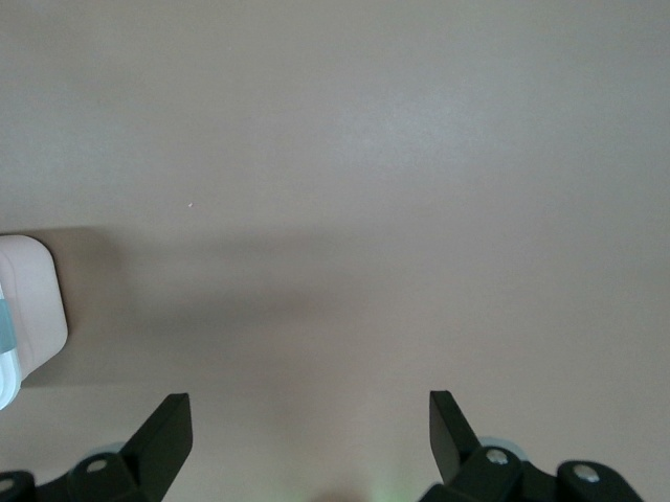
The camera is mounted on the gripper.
The box at (x=26, y=298) sits 53.7 centimetres from the camera.
Between point (x=442, y=29) and the box at (x=26, y=298), the distance is 66.3 centimetres.
Point (x=134, y=211) appears at a camera distance of 60.5 centimetres.
Looking at point (x=442, y=29) and point (x=519, y=429), the one further back is point (x=519, y=429).
Measured in 3D, the distance from point (x=134, y=211) to point (x=519, y=429) is 69.7 centimetres.
Looking through the camera, point (x=329, y=281) is about 61.6 centimetres away.
The distance from the camera to point (x=579, y=43) comes out to 53.5 centimetres.
The photo places point (x=297, y=356) at a depth of 64.3 centimetres.
